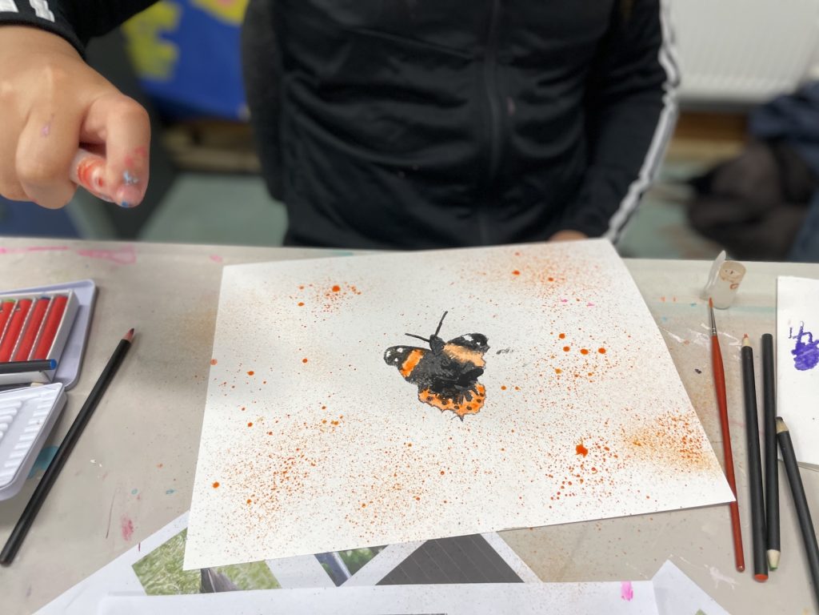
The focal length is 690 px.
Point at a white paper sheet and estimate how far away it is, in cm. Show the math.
Location: (410, 453)
Edges: (205, 424), (681, 383)
Size in pixels = sqrt((681 - 205)^2 + (424 - 383)^2) = 478 px
Real size ≈ 30.0 cm
Distance = focal length * real size / size in pixels = 690 * 30.0 / 478 = 43.3 cm
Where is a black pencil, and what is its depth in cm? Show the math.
Location: (754, 465)
Edges: (745, 337), (761, 580)
Size in pixels = sqrt((761 - 745)^2 + (580 - 337)^2) = 244 px
Real size ≈ 14.4 cm
Distance = focal length * real size / size in pixels = 690 * 14.4 / 244 = 40.7 cm
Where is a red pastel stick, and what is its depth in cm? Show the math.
Location: (51, 327)
Edges: (37, 359), (63, 295)
Size in pixels = sqrt((63 - 37)^2 + (359 - 295)^2) = 69 px
Real size ≈ 4.8 cm
Distance = focal length * real size / size in pixels = 690 * 4.8 / 69 = 48.0 cm
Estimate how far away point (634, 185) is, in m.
0.686
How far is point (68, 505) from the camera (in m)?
0.407
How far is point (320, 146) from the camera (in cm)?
66.0
